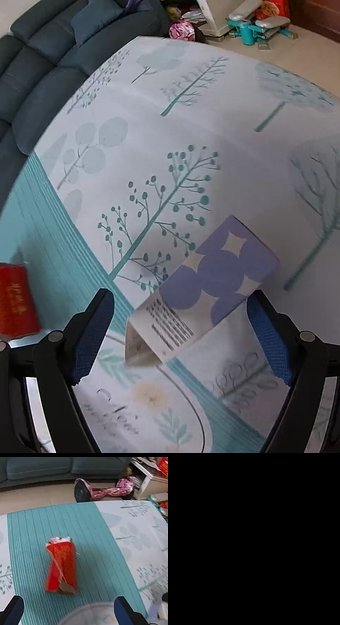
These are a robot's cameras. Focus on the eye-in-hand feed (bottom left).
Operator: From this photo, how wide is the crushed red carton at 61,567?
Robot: 4.5 cm.
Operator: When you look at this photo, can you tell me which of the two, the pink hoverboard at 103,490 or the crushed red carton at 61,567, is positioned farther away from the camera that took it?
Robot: The pink hoverboard.
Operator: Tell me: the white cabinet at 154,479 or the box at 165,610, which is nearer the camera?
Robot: The box.
